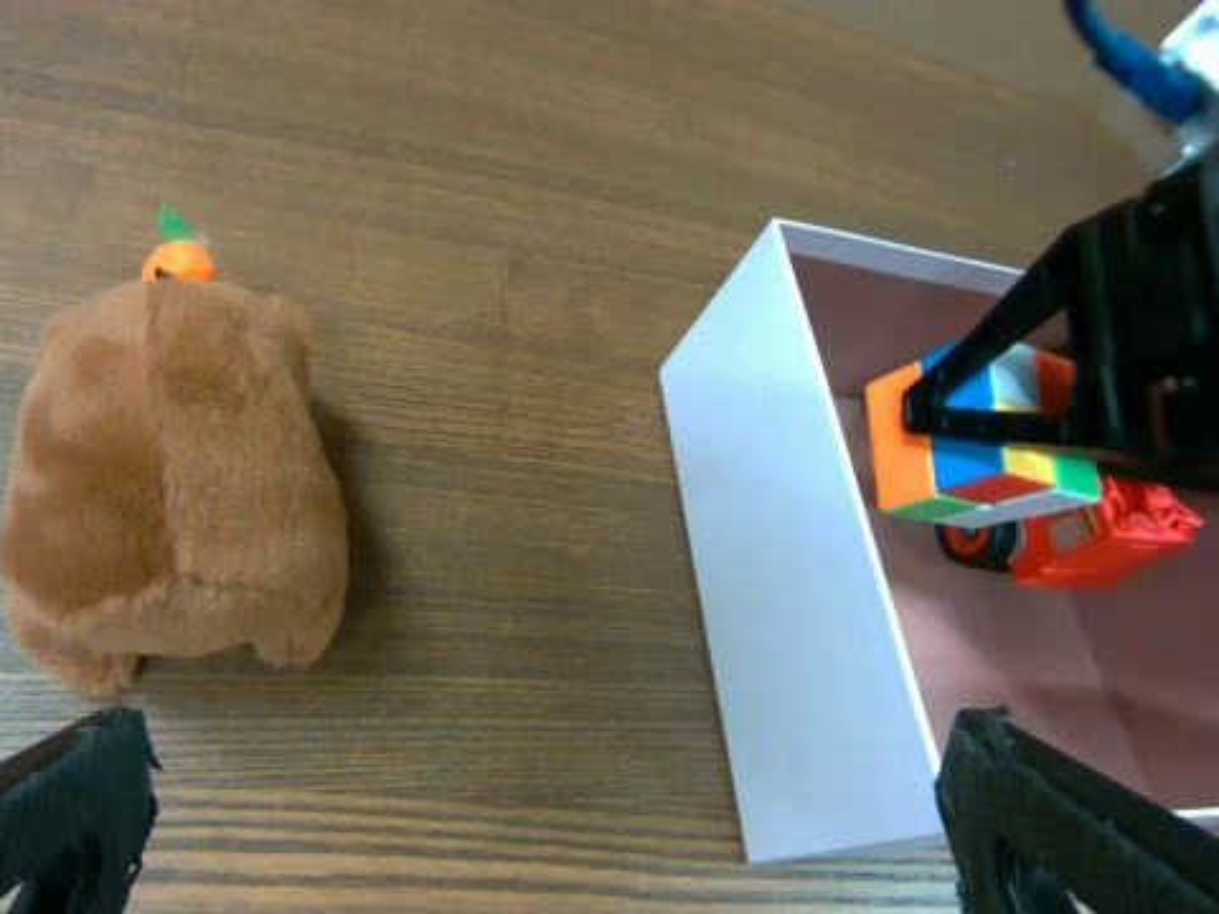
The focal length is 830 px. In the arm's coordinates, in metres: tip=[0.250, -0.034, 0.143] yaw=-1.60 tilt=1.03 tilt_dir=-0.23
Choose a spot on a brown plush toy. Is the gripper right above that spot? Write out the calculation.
Brown plush toy: at (173, 524)
Where the gripper would land: (364, 865)
Offset right in the image ~ -0.058 m
Offset up in the image ~ 0.058 m
Image right, in the arm's axes = (cos(yaw), sin(yaw)) = (cos(-1.60), sin(-1.60)) = (-0.029, -1.000)
Image up, in the arm's axes = (-sin(yaw), cos(yaw)) = (1.000, -0.029)
Move = offset right * image right + offset up * image up = -0.058 * (-0.029, -1.000) + 0.058 * (1.000, -0.029) = (0.060, 0.056) m
Target = tip + move = (0.250, -0.034) + (0.060, 0.056) = (0.310, 0.022) m
Length of the move = sqrt(0.060**2 + 0.056**2) = 0.082 m
Lined up (within 0.02 m)? 0.082 >= 0.02, so no
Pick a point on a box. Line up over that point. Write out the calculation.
Box: at (1177, 674)
Where the gripper would land: (364, 865)
Offset right in the image ~ 0.293 m
Offset up in the image ~ 0.071 m
Image right, in the arm's axes = (cos(yaw), sin(yaw)) = (cos(-1.60), sin(-1.60)) = (-0.029, -1.000)
Image up, in the arm's axes = (-sin(yaw), cos(yaw)) = (1.000, -0.029)
Move = offset right * image right + offset up * image up = 0.293 * (-0.029, -1.000) + 0.071 * (1.000, -0.029) = (0.063, -0.295) m
Target = tip + move = (0.250, -0.034) + (0.063, -0.295) = (0.313, -0.329) m
Length of the move = sqrt(0.063**2 + (-0.295)**2) = 0.302 m
Lined up before moving (within 0.02 m)? 0.302 >= 0.02, so no
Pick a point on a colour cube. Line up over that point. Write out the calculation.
Colour cube: at (963, 483)
Where the gripper would land: (364, 865)
Offset right in the image ~ 0.167 m
Offset up in the image ~ 0.109 m
Image right, in the arm's axes = (cos(yaw), sin(yaw)) = (cos(-1.60), sin(-1.60)) = (-0.029, -1.000)
Image up, in the arm's axes = (-sin(yaw), cos(yaw)) = (1.000, -0.029)
Move = offset right * image right + offset up * image up = 0.167 * (-0.029, -1.000) + 0.109 * (1.000, -0.029) = (0.104, -0.170) m
Target = tip + move = (0.250, -0.034) + (0.104, -0.170) = (0.354, -0.204) m
Length of the move = sqrt(0.104**2 + (-0.170)**2) = 0.199 m
Lined up before moving (within 0.02 m)? 0.199 >= 0.02, so no
